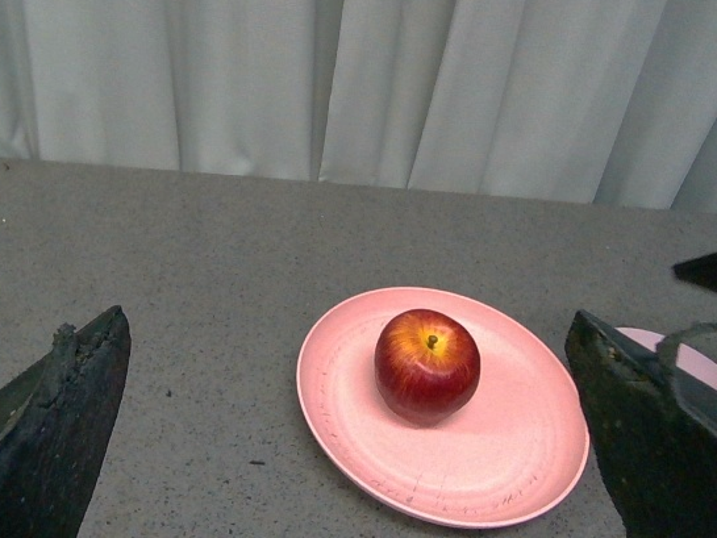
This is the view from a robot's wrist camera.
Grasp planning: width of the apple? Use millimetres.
81mm

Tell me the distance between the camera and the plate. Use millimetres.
382mm

